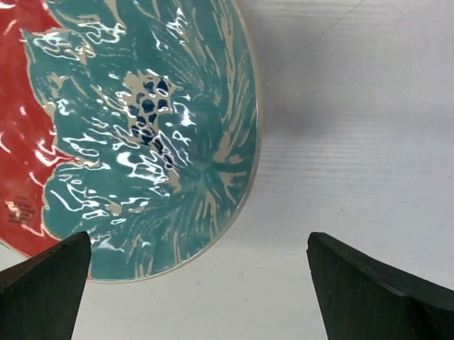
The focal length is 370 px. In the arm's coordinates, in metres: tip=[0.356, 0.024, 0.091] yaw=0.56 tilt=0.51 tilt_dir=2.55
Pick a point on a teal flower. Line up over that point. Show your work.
Teal flower: pixel (86, 100)
Going straight down, the gripper lands at: (215, 199)
Offset right in the picture ≈ -0.075 m
Offset up in the picture ≈ 0.047 m
Picture right, in the arm's axes = (cos(yaw), sin(yaw)) = (cos(0.56), sin(0.56)) = (0.847, 0.531)
Picture up, in the arm's axes = (-sin(yaw), cos(yaw)) = (-0.531, 0.847)
Move = offset right * picture right + offset up * picture up = -0.075 * (0.847, 0.531) + 0.047 * (-0.531, 0.847) = (-0.088, 0.000) m
Target = tip + move = (0.356, 0.024) + (-0.088, 0.000) = (0.268, 0.024) m
Length of the move = sqrt((-0.088)^2 + 0.000^2) = 0.088 m
Lined up before moving (within 0.02 m)? 0.088 >= 0.02, so no
